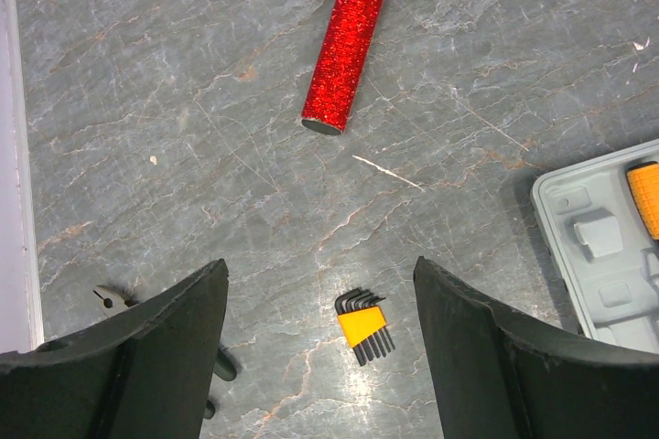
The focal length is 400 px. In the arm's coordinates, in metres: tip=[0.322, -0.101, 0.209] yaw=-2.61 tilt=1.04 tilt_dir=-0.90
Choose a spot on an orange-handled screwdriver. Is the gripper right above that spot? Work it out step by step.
Orange-handled screwdriver: at (658, 208)
Going straight down, the gripper lands at: (372, 275)
Error right in the image ≈ 0.207 m
Error up in the image ≈ 0.046 m
Image right, in the arm's axes = (cos(yaw), sin(yaw)) = (cos(-2.61), sin(-2.61)) = (-0.862, -0.507)
Image up, in the arm's axes = (-sin(yaw), cos(yaw)) = (0.507, -0.862)
Move = error right · image right + error up · image up = 0.207 · (-0.862, -0.507) + 0.046 · (0.507, -0.862) = (-0.155, -0.145) m
Target = tip + move = (0.322, -0.101) + (-0.155, -0.145) = (0.167, -0.246) m
Length of the move = √((-0.155)² + (-0.145)²) = 0.212 m
Lined up (within 0.02 m)? 0.212 ≥ 0.02, so no
